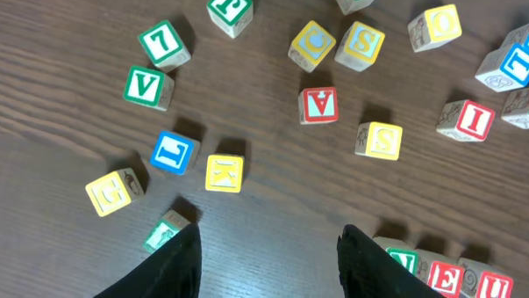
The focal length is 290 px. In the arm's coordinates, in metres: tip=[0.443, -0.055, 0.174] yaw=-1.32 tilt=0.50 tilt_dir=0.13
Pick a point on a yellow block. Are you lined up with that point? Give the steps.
Yellow block: pixel (224, 174)
Where the gripper would land: (254, 182)
Gap right in the image: about -0.026 m
Gap up in the image: about 0.010 m
Image right, in the arm's axes = (cos(yaw), sin(yaw)) = (cos(-1.32), sin(-1.32)) = (0.248, -0.969)
Image up, in the arm's axes = (-sin(yaw), cos(yaw)) = (0.969, 0.248)
Move = gap right * image right + gap up * image up = -0.026 * (0.248, -0.969) + 0.010 * (0.969, 0.248) = (0.003, 0.028) m
Target = tip + move = (0.443, -0.055) + (0.003, 0.028) = (0.446, -0.027) m
Distance to move = sqrt(0.003^2 + 0.028^2) = 0.028 m
Lined up (within 0.02 m)? 0.028 >= 0.02, so no
